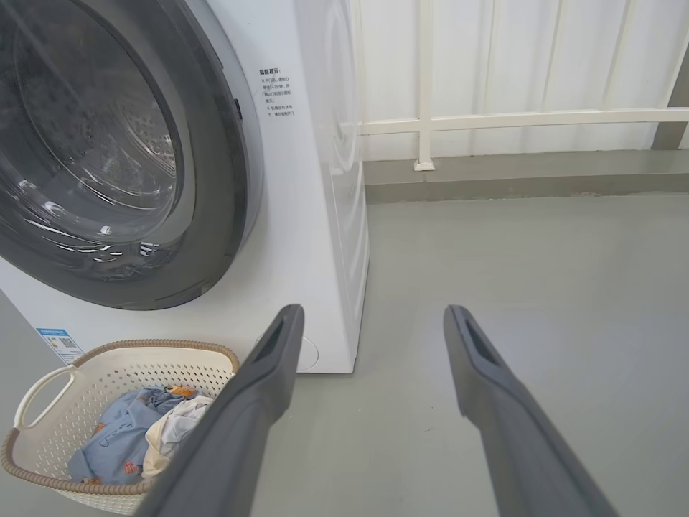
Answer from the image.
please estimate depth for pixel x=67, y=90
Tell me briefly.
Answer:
Roughly 43.3 centimetres from the viewpoint.
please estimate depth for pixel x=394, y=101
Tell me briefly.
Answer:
Roughly 116.6 centimetres from the viewpoint.
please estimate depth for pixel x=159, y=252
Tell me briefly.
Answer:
Roughly 46.0 centimetres from the viewpoint.
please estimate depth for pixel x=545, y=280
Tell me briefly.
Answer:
Roughly 79.2 centimetres from the viewpoint.
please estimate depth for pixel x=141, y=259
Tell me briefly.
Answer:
Roughly 47.1 centimetres from the viewpoint.
